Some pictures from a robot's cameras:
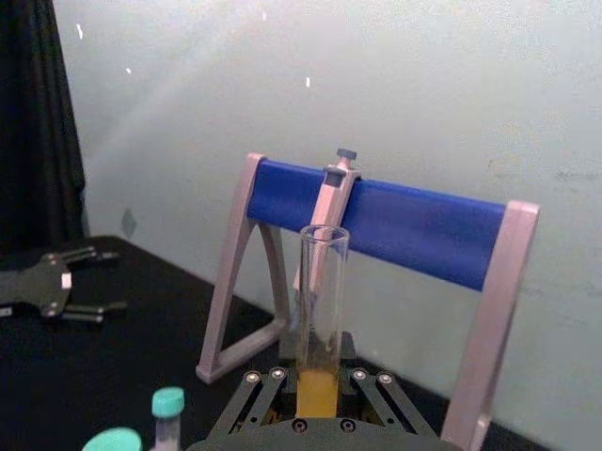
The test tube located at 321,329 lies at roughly 12.8 cm from the camera.
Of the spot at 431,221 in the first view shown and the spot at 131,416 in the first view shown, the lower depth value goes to the spot at 431,221 in the first view shown.
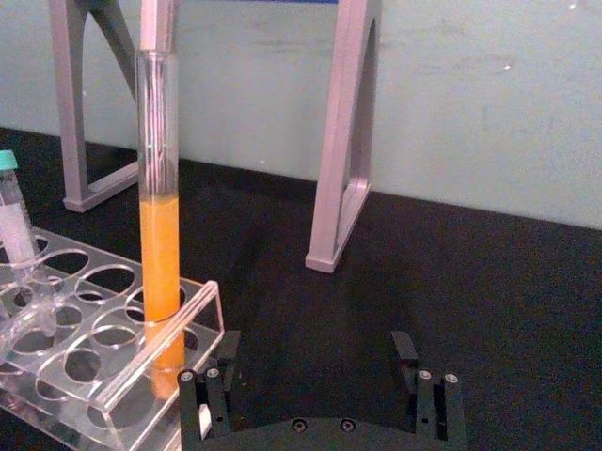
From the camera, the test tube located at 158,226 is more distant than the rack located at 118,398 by 3.5 cm.
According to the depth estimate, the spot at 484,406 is 22.0 cm from the camera.
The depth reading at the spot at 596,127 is 35.7 cm.
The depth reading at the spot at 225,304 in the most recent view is 29.0 cm.
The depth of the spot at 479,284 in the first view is 28.1 cm.
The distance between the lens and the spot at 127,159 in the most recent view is 53.4 cm.
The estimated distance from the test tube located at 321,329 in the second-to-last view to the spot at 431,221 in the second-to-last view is 20.9 cm.
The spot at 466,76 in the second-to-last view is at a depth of 37.2 cm.
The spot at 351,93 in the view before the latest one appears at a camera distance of 45.2 cm.
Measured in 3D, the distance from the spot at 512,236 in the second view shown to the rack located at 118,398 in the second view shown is 37.6 cm.
